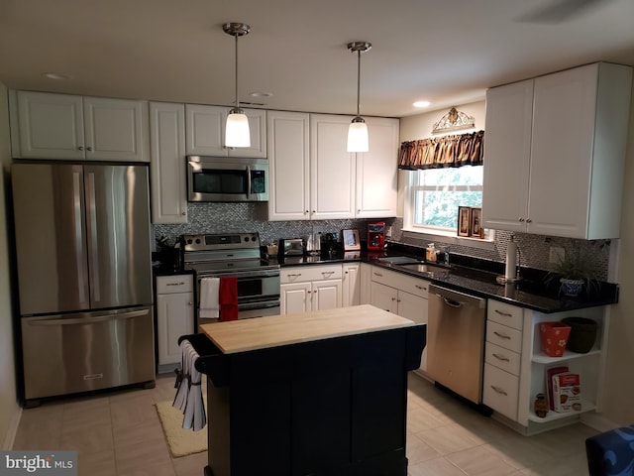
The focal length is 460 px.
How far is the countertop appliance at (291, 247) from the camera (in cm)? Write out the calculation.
Endpoints: (278, 247), (305, 246)
Actual size ≈ 28.1 cm
Size in pixels = √((305 - 278)² + (247 - 246)²) = 27 px
Depth = focal length · actual size / size in pixels = 460 · 28.1 / 27 = 478.7 cm
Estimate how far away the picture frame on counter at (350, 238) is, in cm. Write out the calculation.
Endpoints: (350, 229), (350, 251)
Actual size ≈ 24.6 cm
Size in pixels = 251 - 229 = 22 px
Depth = focal length · actual size / size in pixels = 460 · 24.6 / 22 = 514.4 cm
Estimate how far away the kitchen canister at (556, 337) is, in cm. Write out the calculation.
Endpoints: (555, 321), (555, 357)
Actual size ≈ 22.3 cm
Size in pixels = 357 - 321 = 36 px
Depth = focal length · actual size / size in pixels = 460 · 22.3 / 36 = 284.9 cm
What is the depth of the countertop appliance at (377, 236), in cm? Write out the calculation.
Endpoints: (376, 221), (376, 251)
Actual size ≈ 32.8 cm
Size in pixels = 251 - 221 = 30 px
Depth = focal length · actual size / size in pixels = 460 · 32.8 / 30 = 502.9 cm
